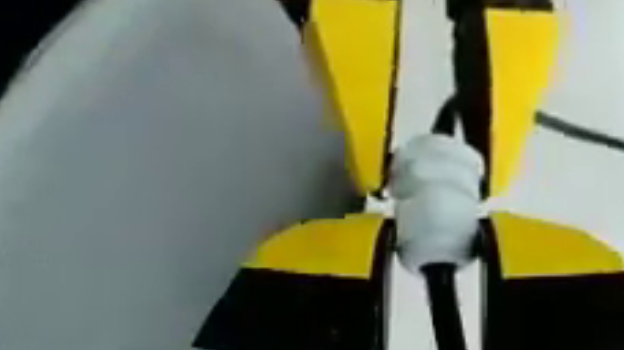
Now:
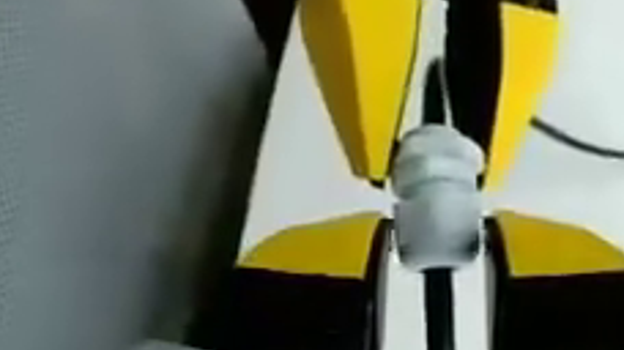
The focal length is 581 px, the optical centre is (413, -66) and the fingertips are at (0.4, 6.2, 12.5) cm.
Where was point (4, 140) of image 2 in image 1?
[107, 225]
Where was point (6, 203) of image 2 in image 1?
[115, 279]
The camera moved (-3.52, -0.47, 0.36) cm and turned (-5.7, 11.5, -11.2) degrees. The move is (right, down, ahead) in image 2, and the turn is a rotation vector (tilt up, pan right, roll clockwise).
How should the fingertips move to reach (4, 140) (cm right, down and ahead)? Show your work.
Match in image 1: (107, 225)
Lens distortion: too large to triangulate
Depth ≈ 20.0 cm
Right of the camera ≈ -18.3 cm
Down from the camera ≈ 9.2 cm
Offset = (right, down, depth) - fingertips = (-18.3, 9.2, 20.0) - (0.4, 6.2, 12.5) = (-18.7, 3.0, 7.5) cm
Between the fingers? no
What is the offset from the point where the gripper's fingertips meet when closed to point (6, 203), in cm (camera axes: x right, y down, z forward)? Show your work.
Match in image 1: (115, 279)
Lens distortion: too large to triangulate
Depth ≈ 19.1 cm
Right of the camera ≈ -18.2 cm
Down from the camera ≈ 12.0 cm
Offset = (right, down, depth) - fingertips = (-18.2, 12.0, 19.1) - (0.4, 6.2, 12.5) = (-18.6, 5.8, 6.6) cm
Between the fingers? no
